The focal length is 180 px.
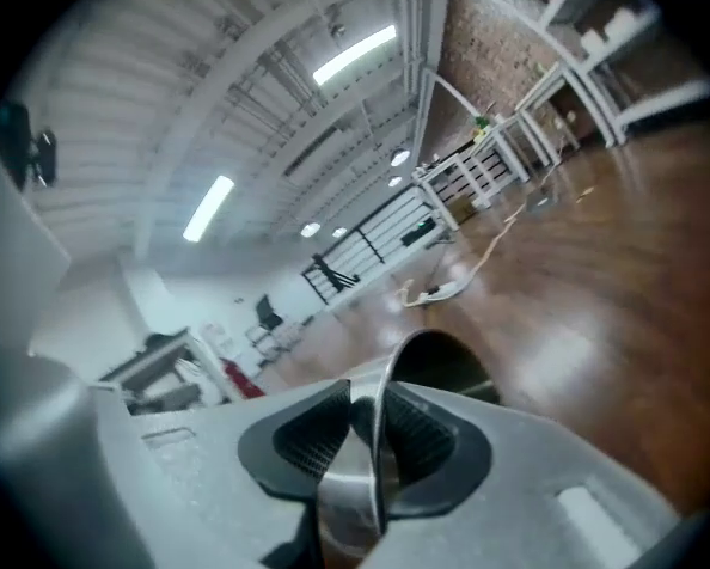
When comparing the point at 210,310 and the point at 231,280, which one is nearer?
the point at 210,310

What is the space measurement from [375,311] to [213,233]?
160.51 inches

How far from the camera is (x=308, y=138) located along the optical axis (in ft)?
8.668

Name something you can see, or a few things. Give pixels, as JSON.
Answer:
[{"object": "thin rim wall", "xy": [354, 511]}]

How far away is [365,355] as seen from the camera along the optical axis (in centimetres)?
80.6

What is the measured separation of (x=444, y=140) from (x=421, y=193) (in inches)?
128.49

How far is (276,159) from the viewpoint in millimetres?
2818

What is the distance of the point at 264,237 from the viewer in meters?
5.195

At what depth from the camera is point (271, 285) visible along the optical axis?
4.374m

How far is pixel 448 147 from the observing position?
3604mm

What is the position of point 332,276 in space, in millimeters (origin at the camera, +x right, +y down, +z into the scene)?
(-536, -189, 4343)

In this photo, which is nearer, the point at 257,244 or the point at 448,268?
the point at 448,268

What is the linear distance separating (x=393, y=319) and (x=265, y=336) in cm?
219.8

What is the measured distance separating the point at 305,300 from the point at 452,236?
13.743ft

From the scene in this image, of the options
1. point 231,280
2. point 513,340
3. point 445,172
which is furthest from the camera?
point 231,280

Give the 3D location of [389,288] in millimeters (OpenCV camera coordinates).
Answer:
(327, 40, 1705)

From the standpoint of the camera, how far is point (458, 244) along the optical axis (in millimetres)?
1343

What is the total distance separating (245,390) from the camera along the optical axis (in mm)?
1153
